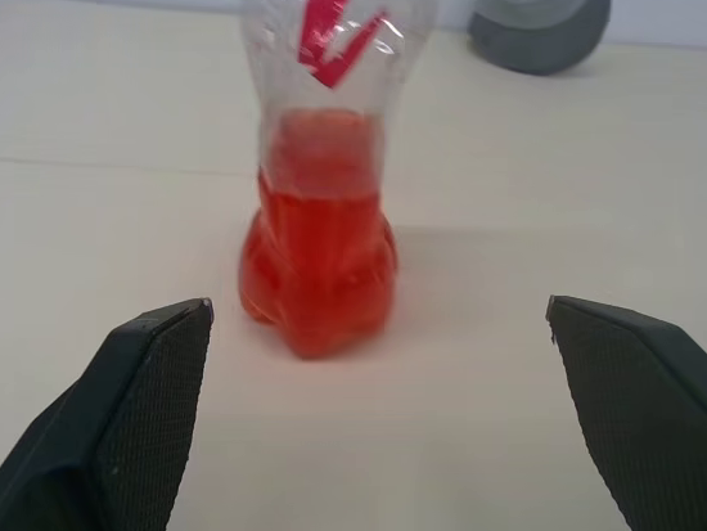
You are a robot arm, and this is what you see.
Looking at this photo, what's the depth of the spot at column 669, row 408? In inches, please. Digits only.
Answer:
3
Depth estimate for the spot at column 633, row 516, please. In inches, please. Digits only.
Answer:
3
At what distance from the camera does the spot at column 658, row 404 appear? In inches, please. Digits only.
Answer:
3
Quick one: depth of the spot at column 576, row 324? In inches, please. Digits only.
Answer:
4
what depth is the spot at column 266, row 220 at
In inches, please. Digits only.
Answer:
7
